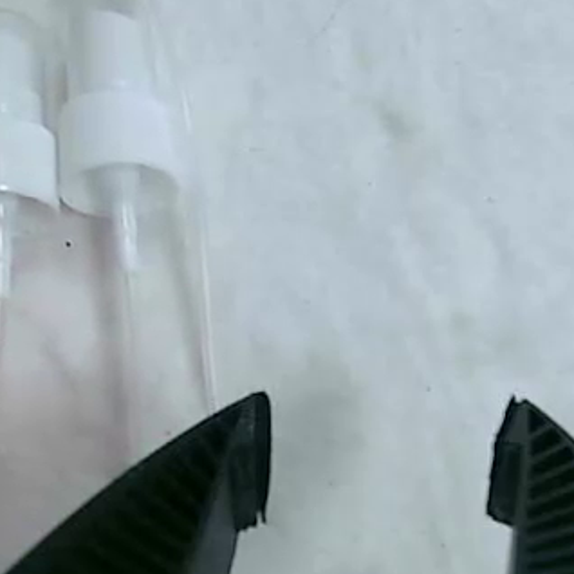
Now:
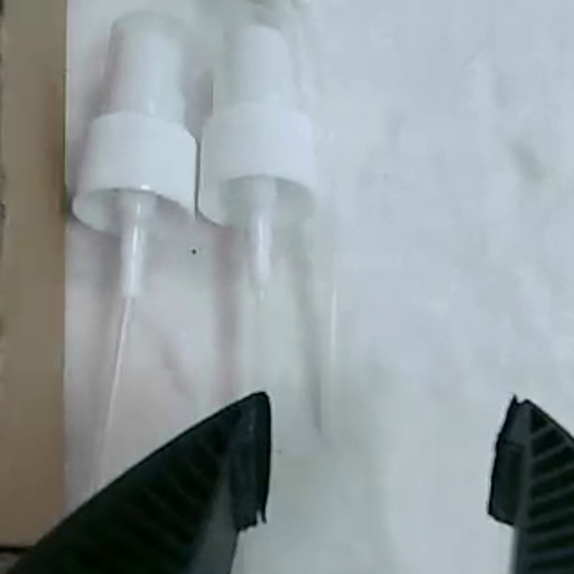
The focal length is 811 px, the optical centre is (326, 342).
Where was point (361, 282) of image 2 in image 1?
[237, 259]
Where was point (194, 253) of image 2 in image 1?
[68, 246]
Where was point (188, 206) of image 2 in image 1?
[51, 201]
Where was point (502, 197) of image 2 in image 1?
[370, 160]
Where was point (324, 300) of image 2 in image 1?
[200, 281]
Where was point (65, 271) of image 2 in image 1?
out of view
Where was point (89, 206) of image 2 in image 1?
out of view
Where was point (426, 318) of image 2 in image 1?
[304, 288]
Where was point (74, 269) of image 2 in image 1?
out of view
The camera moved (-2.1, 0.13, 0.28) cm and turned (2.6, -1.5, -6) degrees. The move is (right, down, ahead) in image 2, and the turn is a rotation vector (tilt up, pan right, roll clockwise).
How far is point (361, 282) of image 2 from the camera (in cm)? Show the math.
Match in image 1: (237, 259)
Lens distortion: small
Without the rotation = (237, 259) rotated by (-2.6, 1.5, 6) degrees = (266, 288)
Shift in x = 266 - 361 = -95 px
Pixels from centre = 266 - 326 = -60 px
Depth = (focal length * move right - pixels from centre * move ahead) / shift = (811 * (-2.1) - (-60) * 0.28) / (-95) = (-1703.1 - (-16.8)) / (-95) = -1686.3 / (-95) = 17.8 cm
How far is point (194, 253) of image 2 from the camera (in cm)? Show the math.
Match in image 1: (68, 246)
Lens distortion: small
Without the rotation = (68, 246) rotated by (-2.6, 1.5, 6) degrees = (102, 259)
Shift in x = 102 - 194 = -92 px
Pixels from centre = 102 - 326 = -224 px
Depth = (focal length * move right - pixels from centre * move ahead) / shift = (811 * (-2.1) - (-224) * 0.28) / (-92) = (-1703.1 - (-62.72)) / (-92) = -1640.38 / (-92) = 17.8 cm
